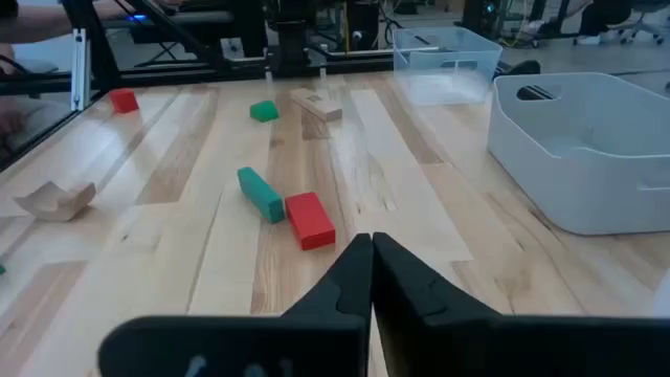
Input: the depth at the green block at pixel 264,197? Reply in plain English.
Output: Measured from the camera, the green block at pixel 264,197 is 313 mm away.
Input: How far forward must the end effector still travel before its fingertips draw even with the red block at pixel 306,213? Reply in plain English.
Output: Looking down the gripper's axis, the fingertips are behind the red block at pixel 306,213 by 182 mm.
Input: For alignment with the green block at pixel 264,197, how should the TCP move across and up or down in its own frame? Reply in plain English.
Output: The sideways and vertical offset from the gripper's axis to the green block at pixel 264,197 is 80 mm to the left and 61 mm down.
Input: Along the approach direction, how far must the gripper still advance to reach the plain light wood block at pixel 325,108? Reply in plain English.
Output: Projected onto the approach axis, the distance from the fingertips to the plain light wood block at pixel 325,108 comes to 430 mm.
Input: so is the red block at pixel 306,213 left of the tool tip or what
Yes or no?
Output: yes
